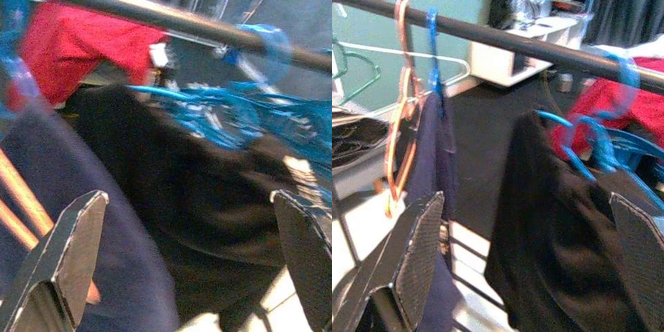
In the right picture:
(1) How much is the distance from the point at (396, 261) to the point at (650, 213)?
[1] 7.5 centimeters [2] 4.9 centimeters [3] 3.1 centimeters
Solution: [1] 7.5 centimeters
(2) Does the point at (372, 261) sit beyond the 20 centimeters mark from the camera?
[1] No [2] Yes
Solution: [1] No
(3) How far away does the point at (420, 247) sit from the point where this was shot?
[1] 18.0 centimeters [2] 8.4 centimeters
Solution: [2] 8.4 centimeters
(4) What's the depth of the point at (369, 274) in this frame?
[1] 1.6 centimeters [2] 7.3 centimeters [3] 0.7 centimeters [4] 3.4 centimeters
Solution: [2] 7.3 centimeters
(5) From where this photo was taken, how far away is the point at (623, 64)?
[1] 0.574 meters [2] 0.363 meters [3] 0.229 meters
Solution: [3] 0.229 meters
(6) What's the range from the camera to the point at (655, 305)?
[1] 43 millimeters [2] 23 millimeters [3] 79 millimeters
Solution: [3] 79 millimeters
